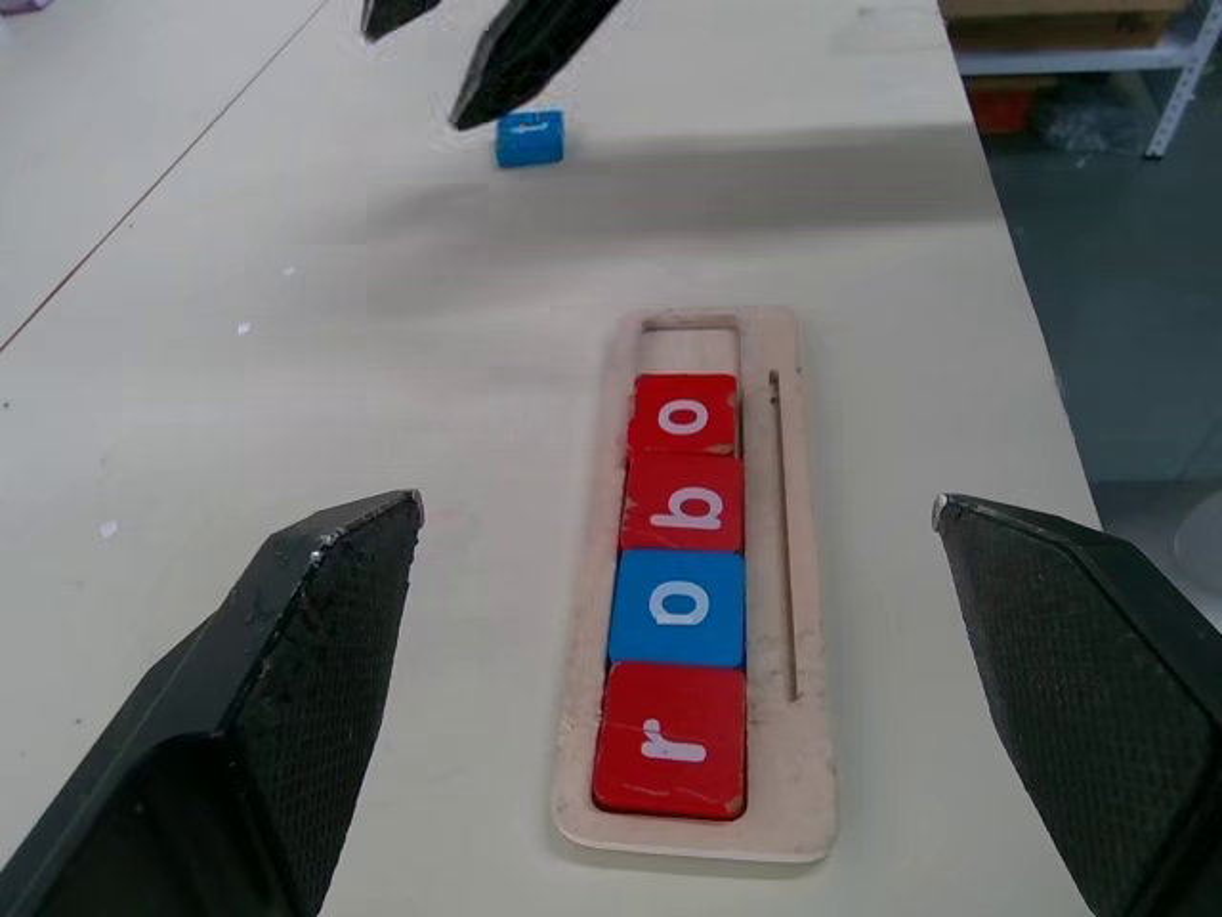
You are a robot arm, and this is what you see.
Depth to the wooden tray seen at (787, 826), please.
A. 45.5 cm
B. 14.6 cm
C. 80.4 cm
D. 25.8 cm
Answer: B
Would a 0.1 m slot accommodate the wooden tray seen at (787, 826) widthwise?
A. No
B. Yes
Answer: B
